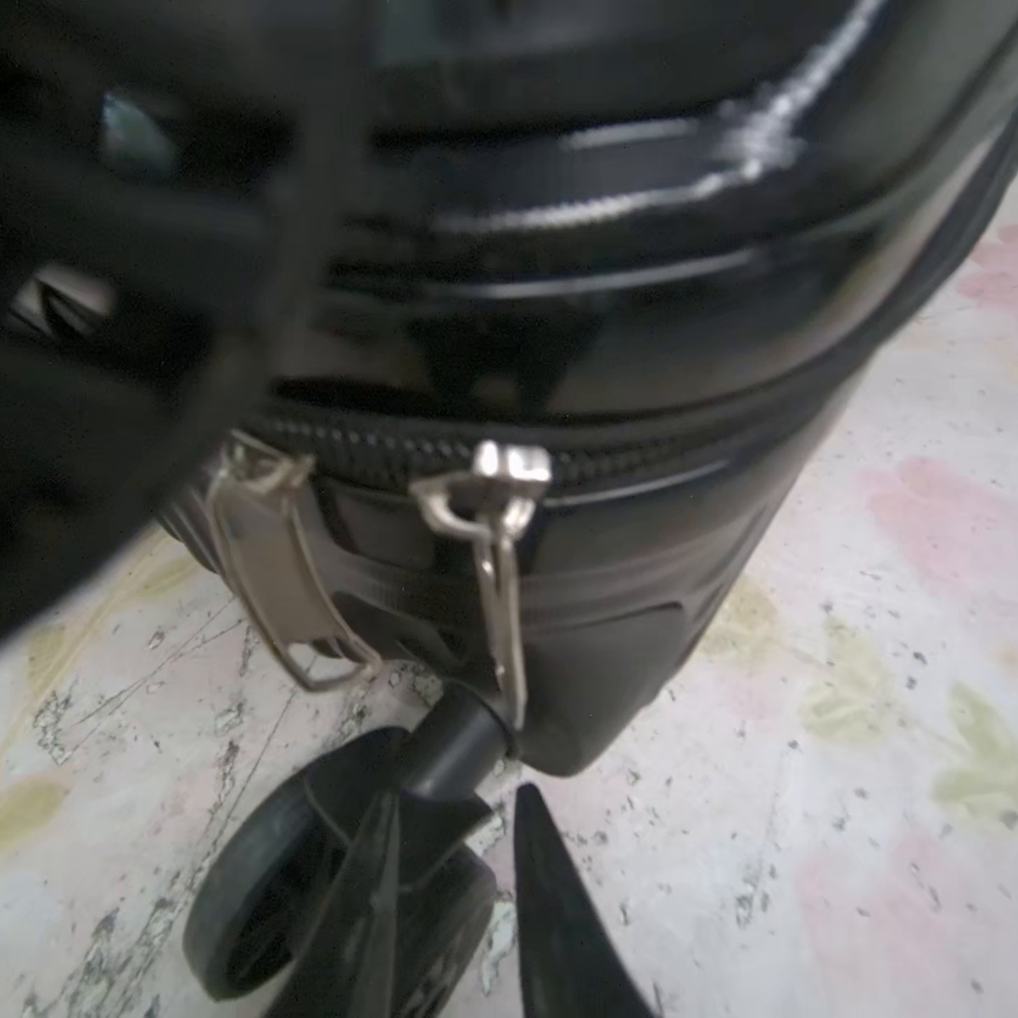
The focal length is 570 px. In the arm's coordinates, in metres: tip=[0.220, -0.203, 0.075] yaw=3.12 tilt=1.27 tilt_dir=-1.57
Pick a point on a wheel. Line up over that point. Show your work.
Wheel: pixel (443, 920)
Spot straight below the gripper: (469, 867)
Gap right in the image ≈ -0.005 m
Gap up in the image ≈ -0.009 m
Image right, in the arm's axes = (cos(yaw), sin(yaw)) = (cos(3.12), sin(3.12)) = (-1.000, 0.022)
Image up, in the arm's axes = (-sin(yaw), cos(yaw)) = (-0.022, -1.000)
Move = gap right · image right + gap up · image up = -0.005 · (-1.000, 0.022) + (-0.009) · (-0.022, -1.000) = (0.005, 0.009) m
New position = tip + move = (0.220, -0.203) + (0.005, 0.009) = (0.225, -0.194) m
Distance to move = √(0.005² + 0.009²) = 0.010 m
Lined up already (within 0.02 m)? 0.010 < 0.02, so yes
